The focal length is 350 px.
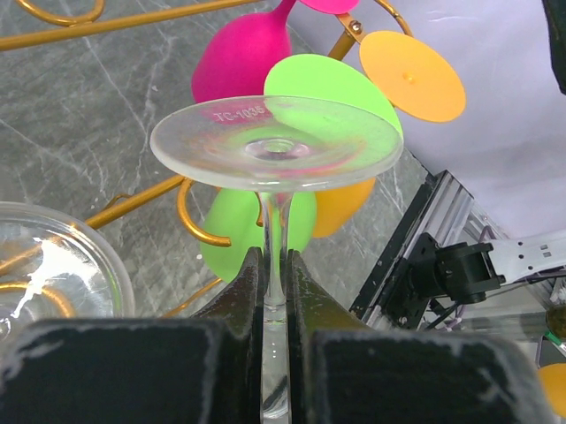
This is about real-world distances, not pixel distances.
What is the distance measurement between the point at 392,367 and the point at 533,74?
2.344ft

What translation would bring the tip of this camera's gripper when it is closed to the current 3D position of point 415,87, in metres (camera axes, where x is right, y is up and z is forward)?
(0.080, 0.096, 0.060)

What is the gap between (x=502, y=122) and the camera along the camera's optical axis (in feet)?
2.10

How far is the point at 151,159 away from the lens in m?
0.48

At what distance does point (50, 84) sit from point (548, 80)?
2.468 ft

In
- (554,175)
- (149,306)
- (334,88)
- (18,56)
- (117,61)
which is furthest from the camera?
(554,175)

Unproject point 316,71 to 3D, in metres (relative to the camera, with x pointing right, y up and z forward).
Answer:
(0.017, 0.072, 0.175)

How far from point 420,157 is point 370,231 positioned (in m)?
0.28

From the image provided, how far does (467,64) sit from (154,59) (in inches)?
21.07

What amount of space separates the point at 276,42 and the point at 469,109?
0.54 meters

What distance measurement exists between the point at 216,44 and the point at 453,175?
655mm

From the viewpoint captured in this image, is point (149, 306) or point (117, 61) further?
point (117, 61)

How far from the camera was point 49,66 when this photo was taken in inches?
18.16

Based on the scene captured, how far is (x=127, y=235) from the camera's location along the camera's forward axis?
0.43 metres

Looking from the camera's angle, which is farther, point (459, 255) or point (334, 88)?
point (459, 255)

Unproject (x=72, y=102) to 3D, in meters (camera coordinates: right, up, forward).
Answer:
(-0.280, 0.150, 0.459)

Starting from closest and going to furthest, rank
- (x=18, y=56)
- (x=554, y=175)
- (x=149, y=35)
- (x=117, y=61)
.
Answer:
1. (x=18, y=56)
2. (x=117, y=61)
3. (x=149, y=35)
4. (x=554, y=175)

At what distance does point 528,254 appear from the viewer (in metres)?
0.47

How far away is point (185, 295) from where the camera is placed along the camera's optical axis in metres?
0.44

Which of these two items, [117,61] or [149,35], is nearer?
[117,61]

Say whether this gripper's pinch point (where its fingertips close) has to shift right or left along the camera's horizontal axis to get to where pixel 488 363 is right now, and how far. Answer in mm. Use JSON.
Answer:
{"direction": "right", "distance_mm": 18}

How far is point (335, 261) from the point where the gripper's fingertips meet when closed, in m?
0.42

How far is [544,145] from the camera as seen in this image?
24.63 inches

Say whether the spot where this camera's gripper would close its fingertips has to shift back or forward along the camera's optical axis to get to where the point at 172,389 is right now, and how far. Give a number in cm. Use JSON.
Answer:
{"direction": "back", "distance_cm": 11.5}

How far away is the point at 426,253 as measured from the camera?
0.64 meters

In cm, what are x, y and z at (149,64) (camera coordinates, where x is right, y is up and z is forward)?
(-20.5, 23.3, 53.2)

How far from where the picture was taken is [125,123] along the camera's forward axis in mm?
481
